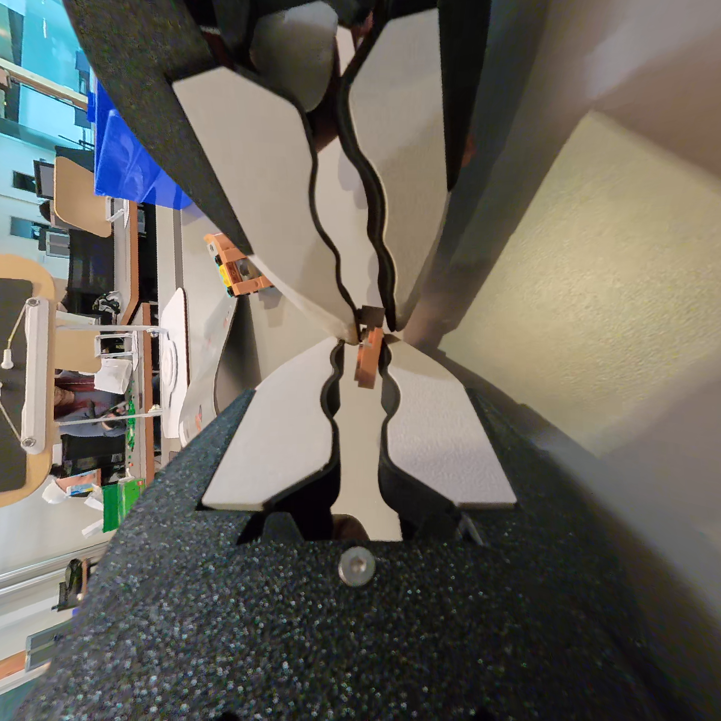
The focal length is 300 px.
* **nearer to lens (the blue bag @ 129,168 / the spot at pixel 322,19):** the spot at pixel 322,19
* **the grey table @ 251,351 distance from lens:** 11.3 inches
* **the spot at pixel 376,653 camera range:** 1.6 inches
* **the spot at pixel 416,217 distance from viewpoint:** 3.9 inches
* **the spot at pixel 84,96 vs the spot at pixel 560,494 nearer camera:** the spot at pixel 560,494
